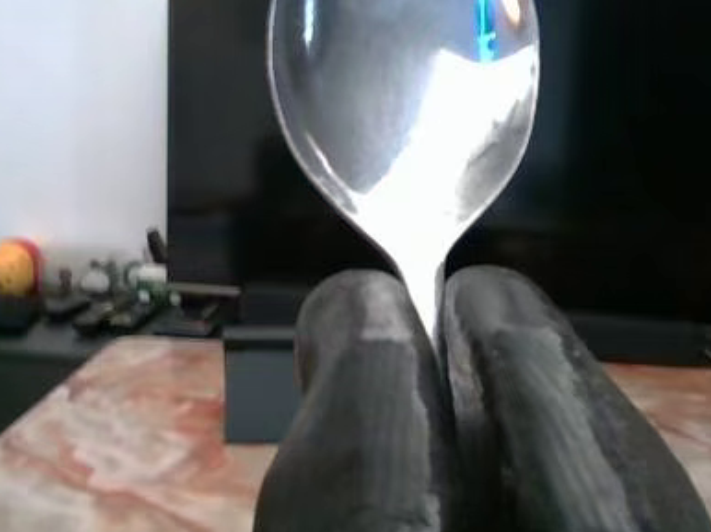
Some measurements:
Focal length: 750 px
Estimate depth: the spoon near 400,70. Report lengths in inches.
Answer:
~4.3 in
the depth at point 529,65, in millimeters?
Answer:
~117 mm
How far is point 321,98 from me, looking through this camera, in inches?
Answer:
~4.4 in
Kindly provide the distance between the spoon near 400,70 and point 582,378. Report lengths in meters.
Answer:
~0.059 m
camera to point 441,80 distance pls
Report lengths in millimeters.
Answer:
~111 mm
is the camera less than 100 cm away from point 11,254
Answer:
no
